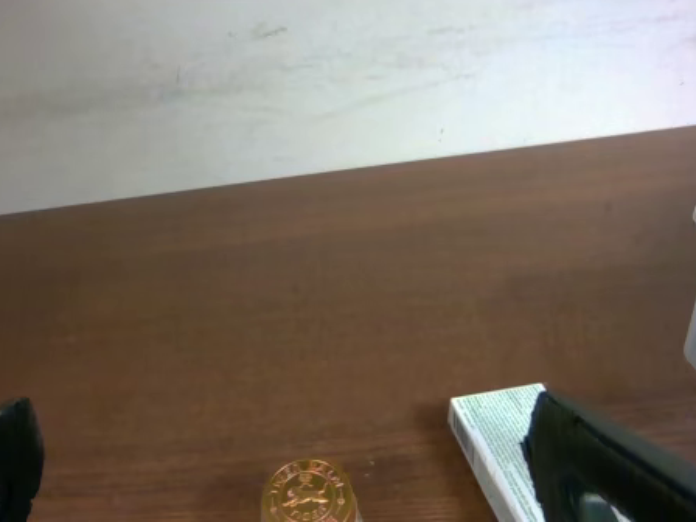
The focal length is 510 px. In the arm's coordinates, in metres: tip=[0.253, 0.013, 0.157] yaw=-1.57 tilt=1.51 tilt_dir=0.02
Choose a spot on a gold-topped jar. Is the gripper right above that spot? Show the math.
Gold-topped jar: at (309, 496)
Going straight down, the gripper lands: below the image
Error right in the image ≈ -0.008 m
Error up in the image ≈ 0.060 m
Image right, in the arm's axes = (cos(yaw), sin(yaw)) = (cos(-1.57), sin(-1.57)) = (0.001, -1.000)
Image up, in the arm's axes = (-sin(yaw), cos(yaw)) = (1.000, 0.001)
Move = error right × image right + error up × image up = -0.008 × (0.001, -1.000) + 0.060 × (1.000, 0.001) = (0.060, 0.008) m
Goal = tip + move = (0.253, 0.013) + (0.060, 0.008) = (0.313, 0.021) m
Distance to move = √(0.060² + 0.008²) = 0.061 m
Lined up (within 0.02 m)? 0.061 ≥ 0.02, so no
